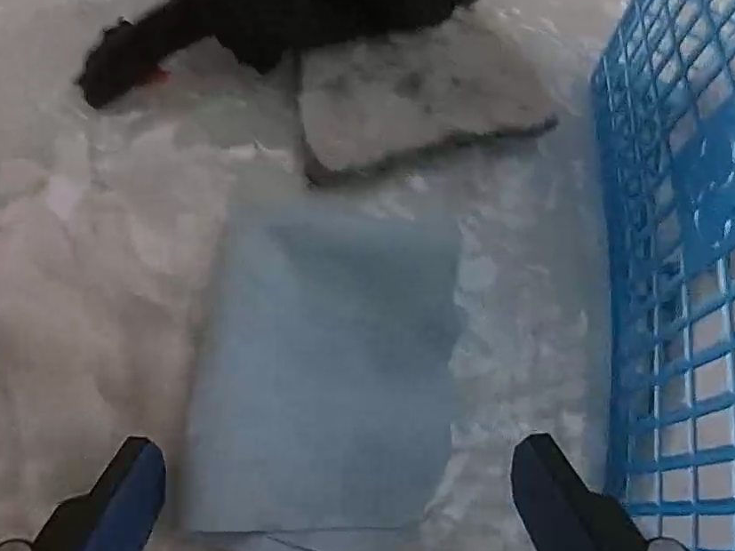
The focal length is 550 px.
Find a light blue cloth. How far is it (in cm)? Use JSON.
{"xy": [325, 391], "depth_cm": 12.4}
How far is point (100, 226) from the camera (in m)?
0.13
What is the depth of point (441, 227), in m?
0.15
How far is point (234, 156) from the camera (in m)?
0.15
